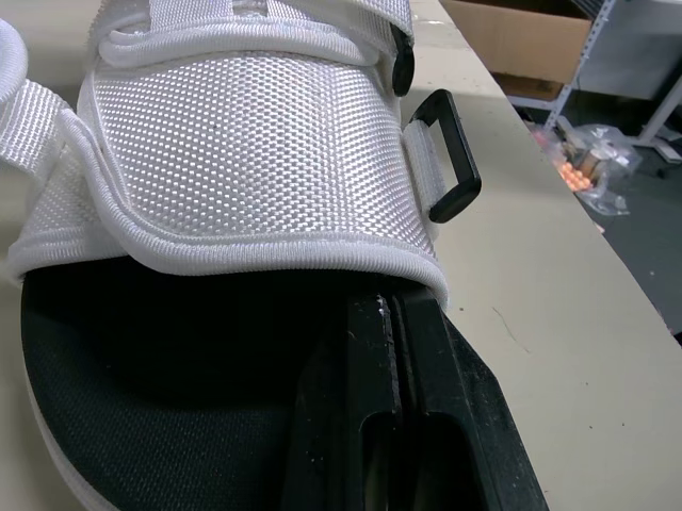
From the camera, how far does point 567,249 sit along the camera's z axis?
0.17 m

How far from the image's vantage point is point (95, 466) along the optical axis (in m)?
0.08

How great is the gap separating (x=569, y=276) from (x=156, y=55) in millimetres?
152

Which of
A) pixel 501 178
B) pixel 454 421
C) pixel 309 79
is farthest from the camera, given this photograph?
pixel 501 178

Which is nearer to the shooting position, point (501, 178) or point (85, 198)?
point (85, 198)

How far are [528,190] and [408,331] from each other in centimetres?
15.6

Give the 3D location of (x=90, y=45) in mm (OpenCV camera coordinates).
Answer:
(-65, -54, 105)

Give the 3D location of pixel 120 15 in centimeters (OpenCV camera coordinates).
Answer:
(-5.5, -5.9, 10.1)

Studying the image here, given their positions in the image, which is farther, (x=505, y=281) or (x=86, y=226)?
(x=505, y=281)

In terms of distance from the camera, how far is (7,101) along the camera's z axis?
9.2 cm

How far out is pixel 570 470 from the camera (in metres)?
0.10

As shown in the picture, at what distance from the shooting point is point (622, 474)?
0.11 m

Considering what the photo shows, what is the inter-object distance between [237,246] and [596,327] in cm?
12.7

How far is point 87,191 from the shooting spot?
0.09m

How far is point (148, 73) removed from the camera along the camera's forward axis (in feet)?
0.32

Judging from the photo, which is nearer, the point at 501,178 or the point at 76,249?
the point at 76,249

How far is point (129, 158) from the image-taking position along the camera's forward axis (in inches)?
3.42

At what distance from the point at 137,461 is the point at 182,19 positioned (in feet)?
0.31

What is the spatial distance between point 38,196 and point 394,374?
0.09m

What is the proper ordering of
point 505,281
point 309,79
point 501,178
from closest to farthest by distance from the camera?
1. point 309,79
2. point 505,281
3. point 501,178

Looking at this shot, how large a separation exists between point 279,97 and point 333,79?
0.02 m

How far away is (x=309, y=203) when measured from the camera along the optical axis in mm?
77

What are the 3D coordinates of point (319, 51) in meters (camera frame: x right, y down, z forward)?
(-0.006, -0.050, 0.101)
